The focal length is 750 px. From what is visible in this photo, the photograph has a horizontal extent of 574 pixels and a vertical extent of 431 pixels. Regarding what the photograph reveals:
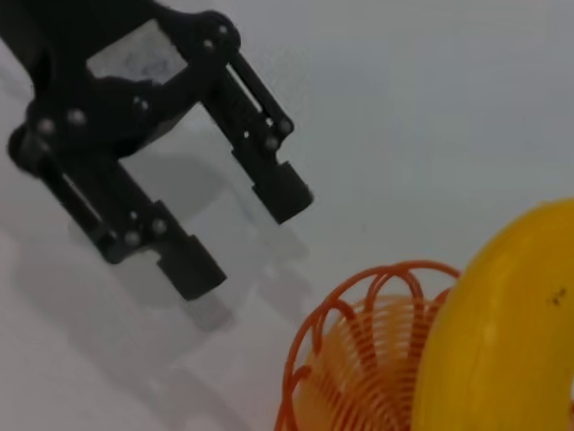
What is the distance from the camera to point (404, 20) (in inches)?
17.60

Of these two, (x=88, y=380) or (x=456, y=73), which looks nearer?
(x=88, y=380)

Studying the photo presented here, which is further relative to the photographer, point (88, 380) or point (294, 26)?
point (294, 26)

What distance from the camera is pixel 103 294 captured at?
0.29 m

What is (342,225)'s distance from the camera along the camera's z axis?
338 mm

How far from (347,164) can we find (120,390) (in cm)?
15.4

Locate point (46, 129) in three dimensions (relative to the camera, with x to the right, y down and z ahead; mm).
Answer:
(-68, -25, 215)

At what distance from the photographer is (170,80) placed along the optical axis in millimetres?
239

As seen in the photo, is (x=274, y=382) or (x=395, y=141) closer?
(x=274, y=382)

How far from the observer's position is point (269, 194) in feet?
0.87

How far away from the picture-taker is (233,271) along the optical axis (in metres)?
0.31

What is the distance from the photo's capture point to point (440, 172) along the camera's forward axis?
37.3 centimetres

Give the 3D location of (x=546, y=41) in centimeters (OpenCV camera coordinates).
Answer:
(16.4, -11.0, 46.5)

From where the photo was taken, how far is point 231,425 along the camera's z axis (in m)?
0.27

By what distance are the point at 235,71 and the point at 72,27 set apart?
0.06 meters

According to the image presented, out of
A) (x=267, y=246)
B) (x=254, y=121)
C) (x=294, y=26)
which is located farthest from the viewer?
(x=294, y=26)

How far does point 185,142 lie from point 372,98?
4.25 inches

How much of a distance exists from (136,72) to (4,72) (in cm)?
14.8

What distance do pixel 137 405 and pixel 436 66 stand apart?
0.850ft

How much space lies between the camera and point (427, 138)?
0.39m

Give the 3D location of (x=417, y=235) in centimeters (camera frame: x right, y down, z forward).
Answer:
(6.1, 0.9, 34.4)

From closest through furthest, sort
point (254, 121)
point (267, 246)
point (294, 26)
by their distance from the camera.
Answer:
point (254, 121), point (267, 246), point (294, 26)

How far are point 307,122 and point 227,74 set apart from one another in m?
0.12
